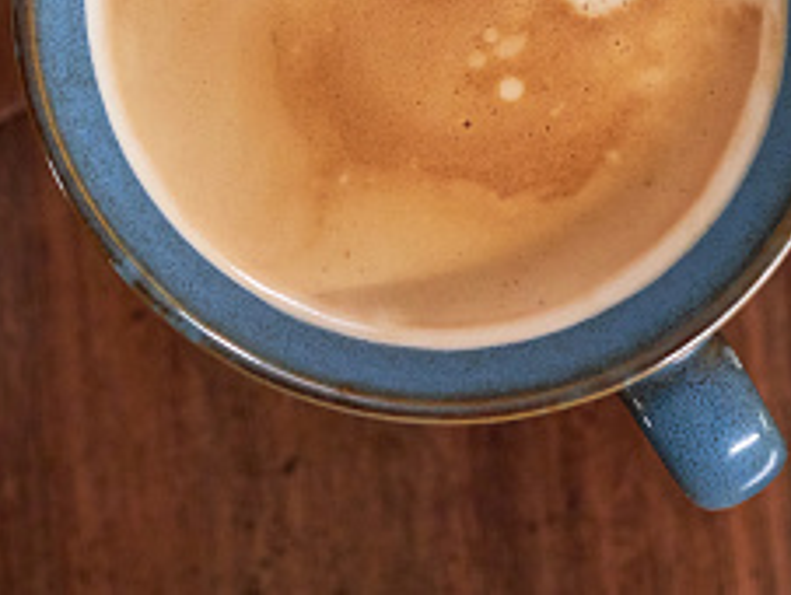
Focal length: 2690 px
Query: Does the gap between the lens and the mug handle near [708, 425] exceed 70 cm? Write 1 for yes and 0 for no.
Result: 0
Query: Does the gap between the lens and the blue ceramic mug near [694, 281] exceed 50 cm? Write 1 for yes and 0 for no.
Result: 0
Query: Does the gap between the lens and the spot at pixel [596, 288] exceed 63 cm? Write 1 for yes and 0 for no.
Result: 0
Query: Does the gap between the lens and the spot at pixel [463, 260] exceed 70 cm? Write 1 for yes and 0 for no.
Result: 0
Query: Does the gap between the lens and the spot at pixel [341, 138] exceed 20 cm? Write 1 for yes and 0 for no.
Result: 1
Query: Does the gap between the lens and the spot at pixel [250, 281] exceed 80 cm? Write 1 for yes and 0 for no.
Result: 0
